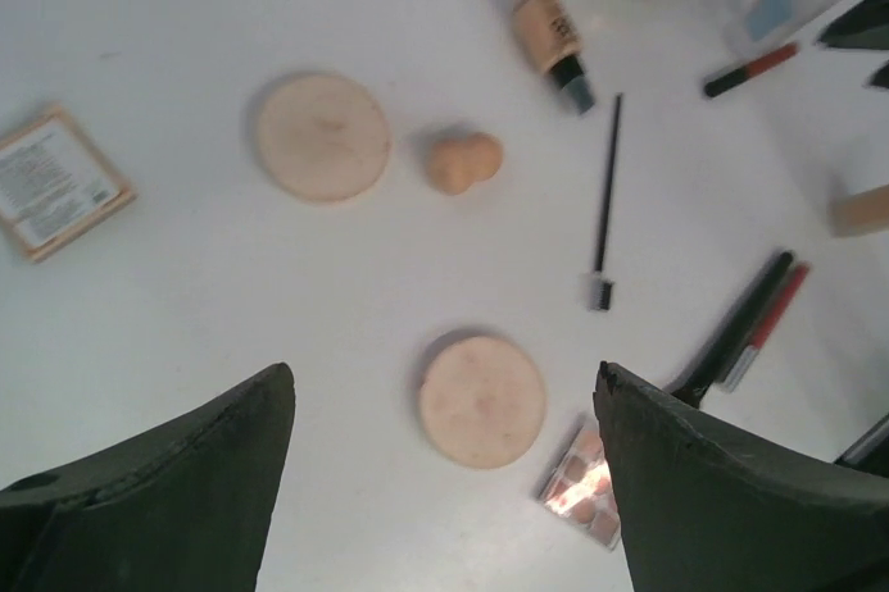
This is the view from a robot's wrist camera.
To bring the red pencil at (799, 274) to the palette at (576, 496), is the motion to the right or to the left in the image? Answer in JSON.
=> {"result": "left"}
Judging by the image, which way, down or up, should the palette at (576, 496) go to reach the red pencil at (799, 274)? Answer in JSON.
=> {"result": "up"}
